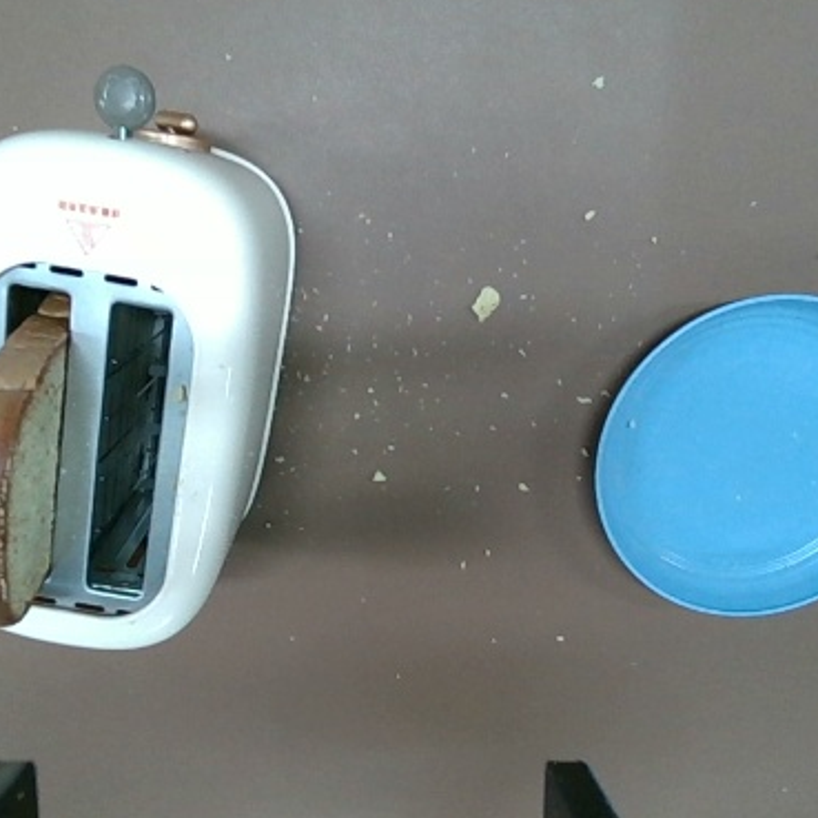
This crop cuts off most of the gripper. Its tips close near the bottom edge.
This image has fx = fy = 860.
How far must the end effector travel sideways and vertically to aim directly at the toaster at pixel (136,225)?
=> Left by 7.1 centimetres / up by 13.5 centimetres
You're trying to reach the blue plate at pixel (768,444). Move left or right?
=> Right
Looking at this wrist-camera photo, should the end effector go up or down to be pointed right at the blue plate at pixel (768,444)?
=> Up
